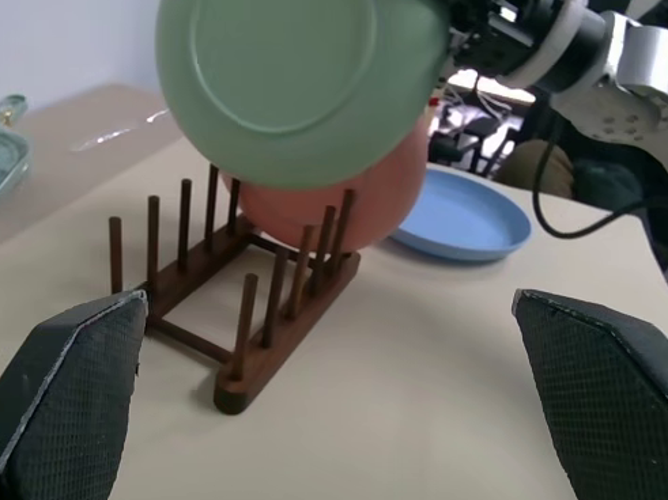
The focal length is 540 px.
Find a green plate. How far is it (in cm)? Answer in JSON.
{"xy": [301, 49], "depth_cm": 30.9}
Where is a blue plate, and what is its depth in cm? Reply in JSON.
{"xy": [461, 219], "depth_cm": 61.4}
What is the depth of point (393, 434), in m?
0.331
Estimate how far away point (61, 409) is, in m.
0.067
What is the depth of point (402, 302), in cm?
45.6
